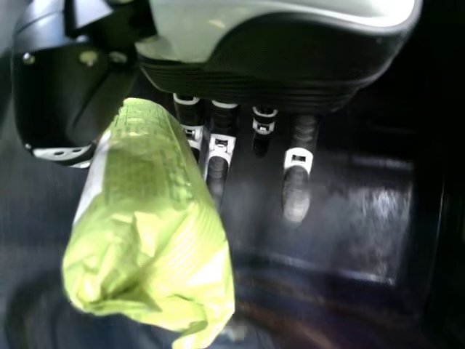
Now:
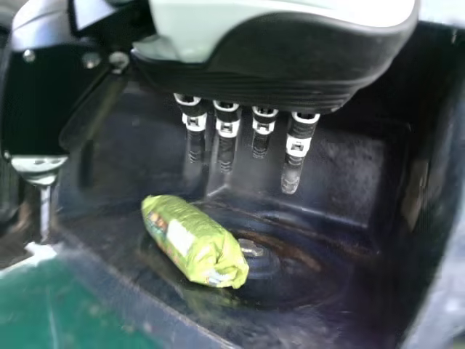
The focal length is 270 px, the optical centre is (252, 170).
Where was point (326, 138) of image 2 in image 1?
[334, 164]
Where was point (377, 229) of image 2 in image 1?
[411, 284]
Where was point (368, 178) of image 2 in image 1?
[392, 213]
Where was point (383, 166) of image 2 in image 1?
[411, 196]
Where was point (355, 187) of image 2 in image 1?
[376, 228]
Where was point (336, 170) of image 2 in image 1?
[348, 206]
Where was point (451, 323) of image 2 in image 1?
out of view
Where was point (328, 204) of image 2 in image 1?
[339, 255]
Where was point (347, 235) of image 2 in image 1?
[369, 297]
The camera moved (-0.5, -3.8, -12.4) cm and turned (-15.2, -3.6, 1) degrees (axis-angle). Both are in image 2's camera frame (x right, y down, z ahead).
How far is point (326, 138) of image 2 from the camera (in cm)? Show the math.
Match in image 1: (334, 164)
Lens distortion: small
Corrected for the turn = (334, 164) rotated by (15.2, 3.6, -1) degrees = (356, 87)
Shift in y = 87 - 138 = -51 px
Pixels from centre = 87 - 170 = -83 px
Depth = (focal length * move down - pixels from centre * move ahead) / shift = (270 * (-3.8) - (-83) * (-12.4)) / (-51) = (-1026 - 1029.2) / (-51) = -2055.2 / (-51) = 40.3 cm
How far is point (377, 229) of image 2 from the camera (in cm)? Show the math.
Match in image 1: (411, 284)
Lens distortion: too large to triangulate
Depth by eye ≈ 37.1 cm
